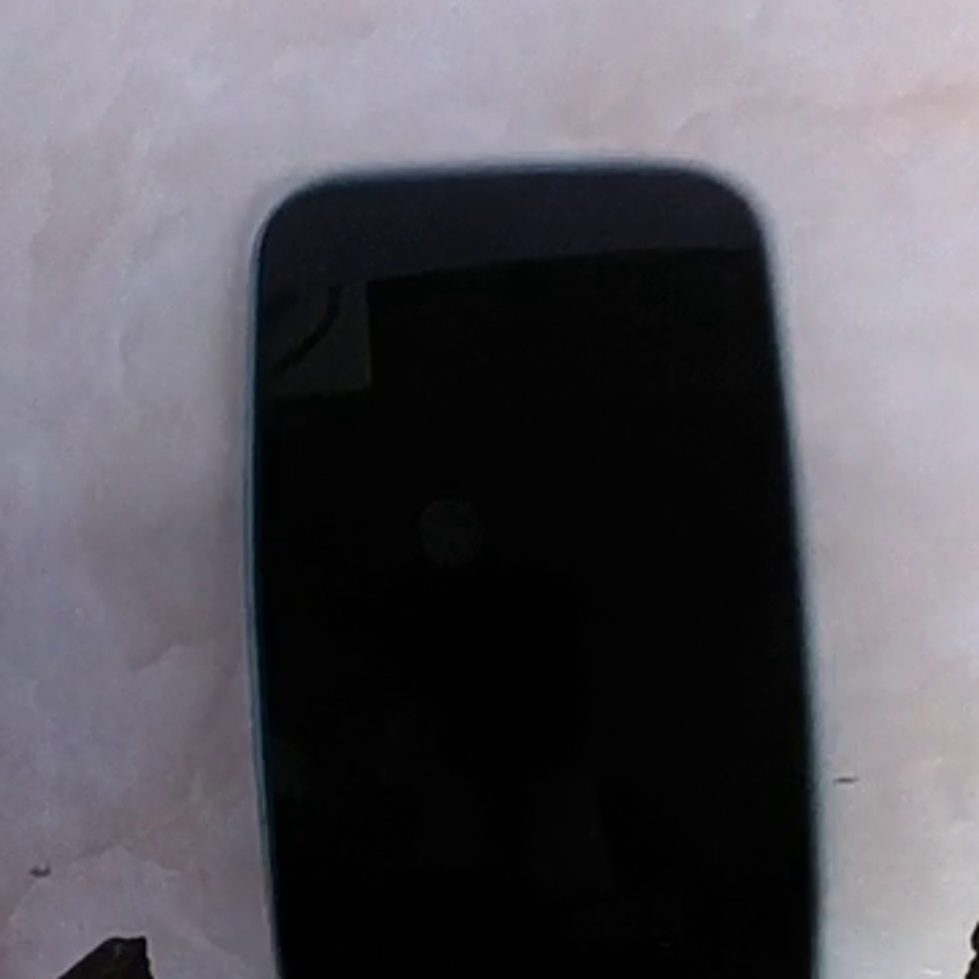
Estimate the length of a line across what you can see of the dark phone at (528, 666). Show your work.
Physical size ≈ 7.5 cm
Endpoints: (252, 666), (809, 666)
Size in pixels = 809 − 252 = 557 px
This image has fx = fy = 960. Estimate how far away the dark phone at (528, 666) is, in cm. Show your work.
Distance = focal length × physical size ÷ size in pixels = 960 × 7.5 ÷ 557 = 12.9 cm
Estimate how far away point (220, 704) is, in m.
0.123
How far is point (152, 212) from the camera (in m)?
0.130
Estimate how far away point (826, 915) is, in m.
0.123
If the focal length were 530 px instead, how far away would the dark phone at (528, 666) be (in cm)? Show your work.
Distance = focal length × physical size ÷ size in pixels = 530 × 7.5 ÷ 557 = 7.1 cm
